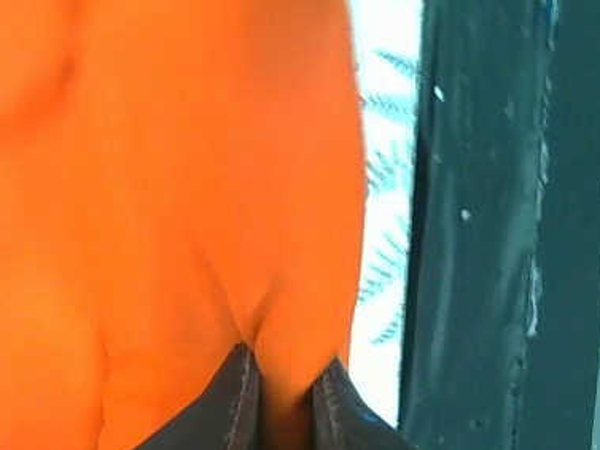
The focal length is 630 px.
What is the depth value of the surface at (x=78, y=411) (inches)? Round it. 6 inches, roughly.
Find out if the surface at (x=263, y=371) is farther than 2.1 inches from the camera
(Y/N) Y
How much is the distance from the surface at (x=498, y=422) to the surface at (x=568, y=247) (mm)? Just about 90 millimetres.
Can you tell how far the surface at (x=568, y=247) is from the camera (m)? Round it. Depth: 0.30 metres.
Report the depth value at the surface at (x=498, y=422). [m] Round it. Roughly 0.27 metres.
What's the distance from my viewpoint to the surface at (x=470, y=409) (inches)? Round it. Looks like 10 inches.
